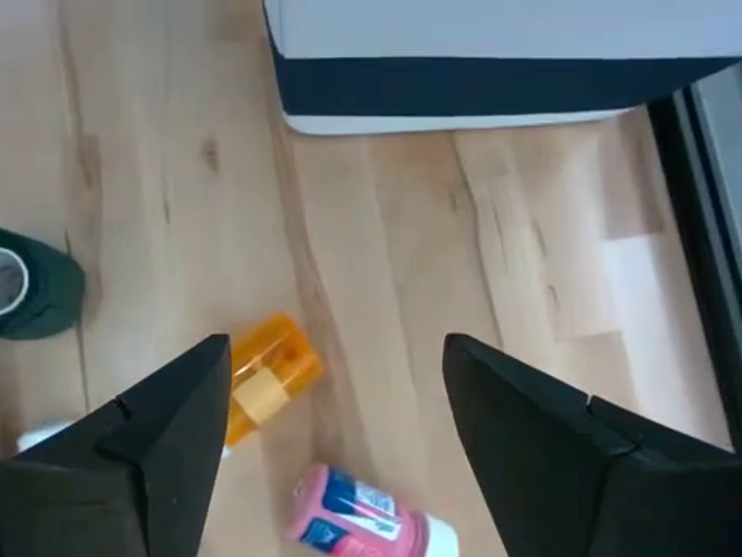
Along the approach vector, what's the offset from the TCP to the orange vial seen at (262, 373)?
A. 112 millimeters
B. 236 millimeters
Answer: A
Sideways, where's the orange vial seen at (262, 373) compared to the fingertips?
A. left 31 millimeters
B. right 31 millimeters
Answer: A
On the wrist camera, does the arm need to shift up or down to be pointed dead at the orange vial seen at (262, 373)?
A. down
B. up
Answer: A
